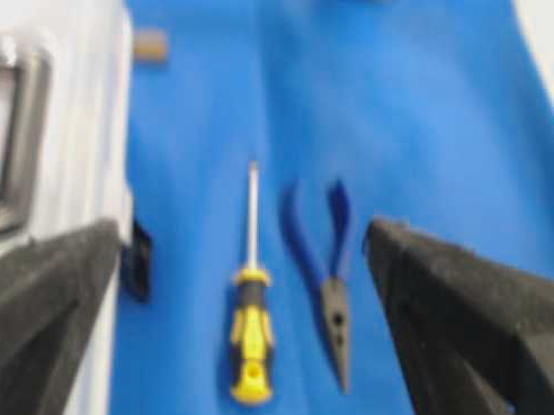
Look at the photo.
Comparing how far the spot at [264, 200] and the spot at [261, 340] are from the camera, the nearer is the spot at [261, 340].
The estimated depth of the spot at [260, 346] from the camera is 0.420 meters.
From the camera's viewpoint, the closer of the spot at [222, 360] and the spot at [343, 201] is the spot at [222, 360].
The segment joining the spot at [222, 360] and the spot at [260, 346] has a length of 0.031 meters.
